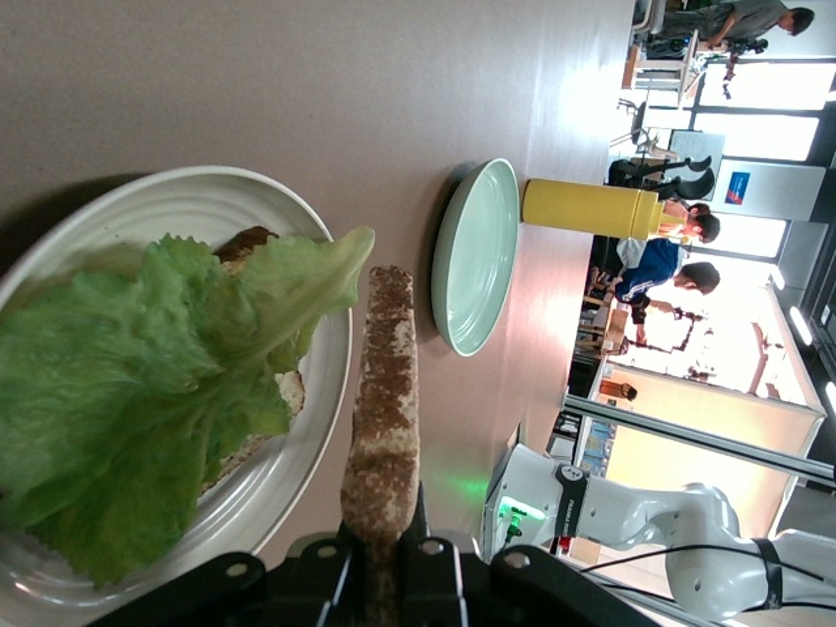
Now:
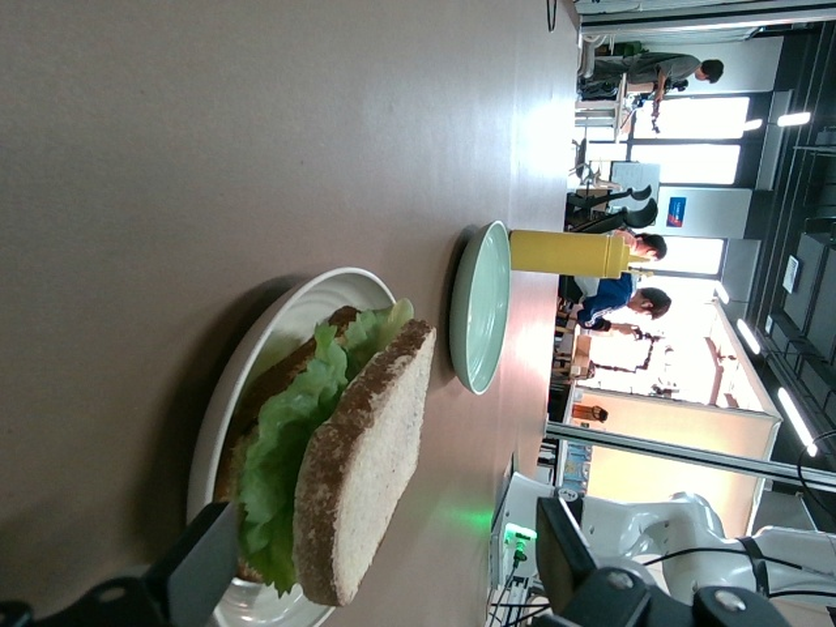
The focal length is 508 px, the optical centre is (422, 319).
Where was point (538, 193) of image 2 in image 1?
[571, 143]
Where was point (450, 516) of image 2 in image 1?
[427, 485]
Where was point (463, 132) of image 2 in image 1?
[463, 45]
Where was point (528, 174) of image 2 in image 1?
[557, 118]
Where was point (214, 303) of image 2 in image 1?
[13, 189]
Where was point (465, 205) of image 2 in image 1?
[463, 136]
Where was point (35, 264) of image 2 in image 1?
out of view
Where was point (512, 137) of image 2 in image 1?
[538, 69]
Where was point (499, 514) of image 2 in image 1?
[497, 485]
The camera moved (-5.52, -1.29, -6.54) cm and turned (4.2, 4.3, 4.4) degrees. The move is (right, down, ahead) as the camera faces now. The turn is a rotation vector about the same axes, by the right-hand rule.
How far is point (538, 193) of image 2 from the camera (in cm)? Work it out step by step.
In image 1: (571, 143)
Lens distortion: small
Corrected for the turn = (571, 143) rotated by (-4.2, -4.3, -4.4) degrees = (516, 177)
Parallax in x = 516 - 538 = -22 px
Pixels from centre = 516 - 422 = 94 px
Depth = (focal length * move right - pixels from centre * move ahead) / parallax = (508 * (-5.52) - 94 * (-6.54)) / (-22) = (-2804.16 - (-614.76)) / (-22) = -2189.4 / (-22) = 99.5 cm
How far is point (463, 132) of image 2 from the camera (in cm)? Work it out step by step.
In image 1: (463, 45)
Lens distortion: small
Corrected for the turn = (463, 45) rotated by (-4.2, -4.3, -4.4) degrees = (405, 91)
Parallax in x = 405 - 463 = -58 px
Pixels from centre = 405 - 422 = -17 px
Depth = (focal length * move right - pixels from centre * move ahead) / parallax = (508 * (-5.52) - (-17) * (-6.54)) / (-58) = (-2804.16 - 111.18) / (-58) = -2915.34 / (-58) = 50.3 cm
